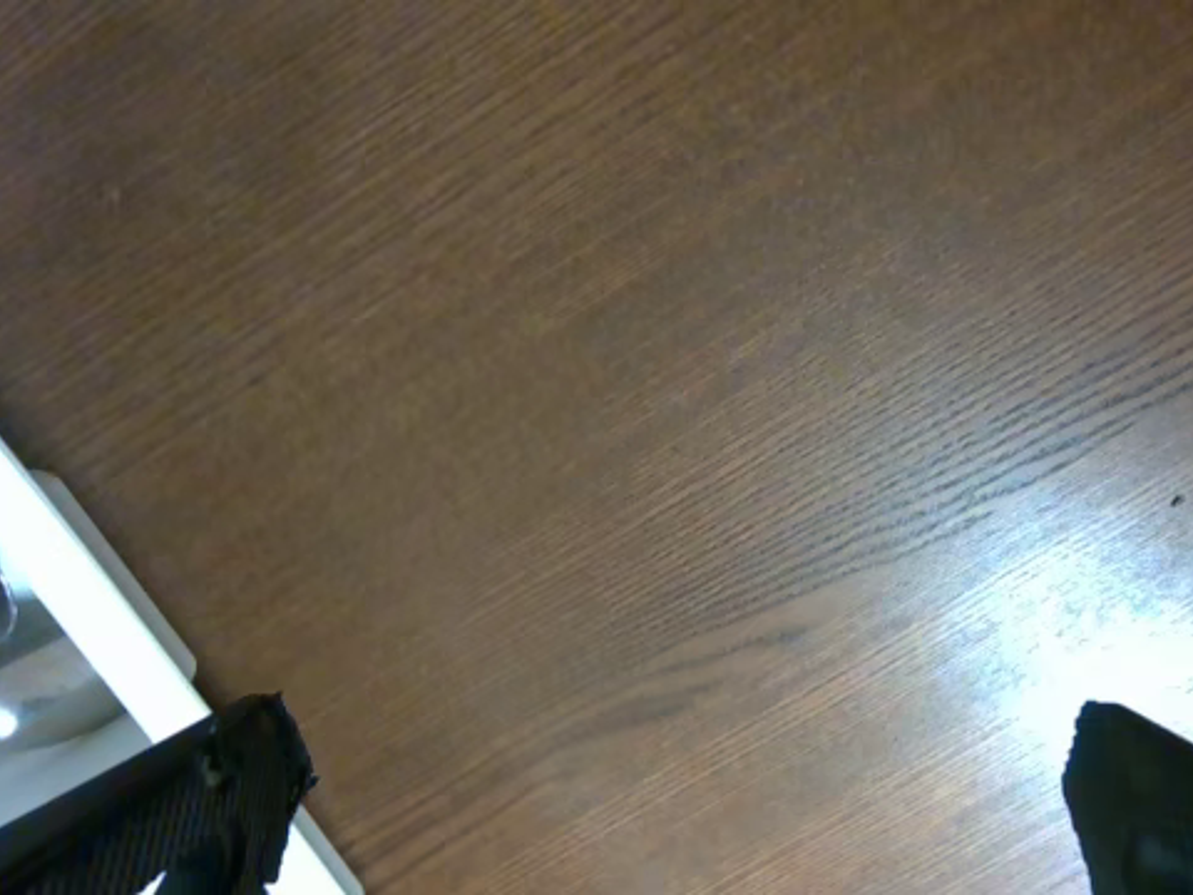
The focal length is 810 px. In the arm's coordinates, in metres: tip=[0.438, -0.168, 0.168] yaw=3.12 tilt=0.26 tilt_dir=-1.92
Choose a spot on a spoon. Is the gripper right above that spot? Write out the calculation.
Spoon: at (23, 697)
Going straight down, the gripper lands at: (632, 456)
Error right in the picture ≈ -0.190 m
Error up in the picture ≈ -0.072 m
Picture right, in the arm's axes = (cos(yaw), sin(yaw)) = (cos(3.12), sin(3.12)) = (-1.000, 0.022)
Picture up, in the arm's axes = (-sin(yaw), cos(yaw)) = (-0.022, -1.000)
Move = error right × picture right + error up × picture up = -0.190 × (-1.000, 0.022) + (-0.072) × (-0.022, -1.000) = (0.192, 0.068) m
Goal = tip + move = (0.438, -0.168) + (0.192, 0.068) = (0.630, -0.100) m
Length of the move = √(0.192² + 0.068²) = 0.204 m
Lined up (within 0.02 m)? 0.204 ≥ 0.02, so no
